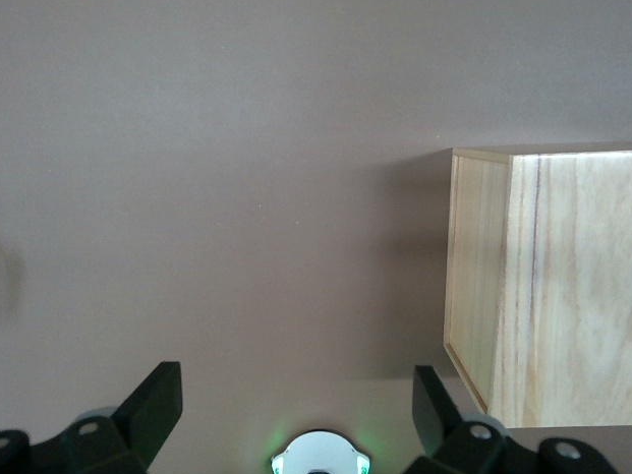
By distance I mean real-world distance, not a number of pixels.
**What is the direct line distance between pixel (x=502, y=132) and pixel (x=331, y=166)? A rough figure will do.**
roughly 27 centimetres

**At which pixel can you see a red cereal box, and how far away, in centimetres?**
can't see any red cereal box

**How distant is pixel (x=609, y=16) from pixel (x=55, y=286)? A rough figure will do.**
roughly 98 centimetres

